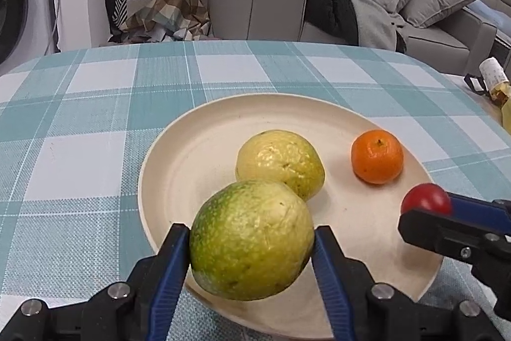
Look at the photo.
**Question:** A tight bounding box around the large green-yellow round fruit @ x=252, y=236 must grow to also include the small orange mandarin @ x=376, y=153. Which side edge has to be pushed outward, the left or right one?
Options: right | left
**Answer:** right

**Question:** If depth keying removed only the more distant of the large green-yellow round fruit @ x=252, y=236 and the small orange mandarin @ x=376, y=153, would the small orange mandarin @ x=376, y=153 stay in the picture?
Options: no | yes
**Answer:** no

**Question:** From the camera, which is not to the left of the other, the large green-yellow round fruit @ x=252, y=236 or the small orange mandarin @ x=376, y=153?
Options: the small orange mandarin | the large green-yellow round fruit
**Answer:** the small orange mandarin

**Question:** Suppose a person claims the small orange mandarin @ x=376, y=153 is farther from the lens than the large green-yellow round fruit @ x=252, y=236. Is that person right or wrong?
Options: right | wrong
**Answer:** right

